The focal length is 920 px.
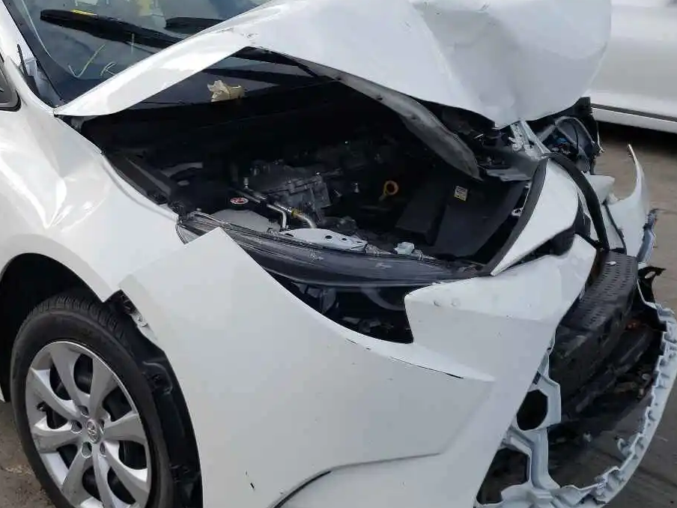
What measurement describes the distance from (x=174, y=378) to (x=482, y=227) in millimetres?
999

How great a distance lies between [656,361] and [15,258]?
1.92 metres

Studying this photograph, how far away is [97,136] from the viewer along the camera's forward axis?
2.48m

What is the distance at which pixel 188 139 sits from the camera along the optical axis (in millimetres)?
2706

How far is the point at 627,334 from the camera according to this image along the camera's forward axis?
116 inches

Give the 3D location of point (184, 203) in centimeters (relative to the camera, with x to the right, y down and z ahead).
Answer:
(-41, -13, 241)

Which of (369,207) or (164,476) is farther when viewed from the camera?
(369,207)

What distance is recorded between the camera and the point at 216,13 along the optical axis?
3332mm

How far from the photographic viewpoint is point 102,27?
2.94 metres

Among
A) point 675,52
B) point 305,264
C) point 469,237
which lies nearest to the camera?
point 305,264

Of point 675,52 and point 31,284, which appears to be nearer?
point 31,284

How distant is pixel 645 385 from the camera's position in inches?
109

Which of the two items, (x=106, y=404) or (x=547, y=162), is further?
(x=547, y=162)

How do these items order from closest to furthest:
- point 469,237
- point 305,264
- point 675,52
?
point 305,264 < point 469,237 < point 675,52

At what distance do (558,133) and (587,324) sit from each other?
1.24m

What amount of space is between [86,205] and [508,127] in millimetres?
1378

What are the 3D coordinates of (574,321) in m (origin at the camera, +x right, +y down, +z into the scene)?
(0.61, 0.18, 2.48)

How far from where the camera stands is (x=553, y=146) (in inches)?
137

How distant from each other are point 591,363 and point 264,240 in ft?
3.08

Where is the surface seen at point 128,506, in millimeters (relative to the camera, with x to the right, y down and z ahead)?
(-585, 703, 2525)

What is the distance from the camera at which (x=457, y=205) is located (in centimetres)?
280

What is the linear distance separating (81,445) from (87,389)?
17 cm

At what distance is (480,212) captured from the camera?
276 centimetres
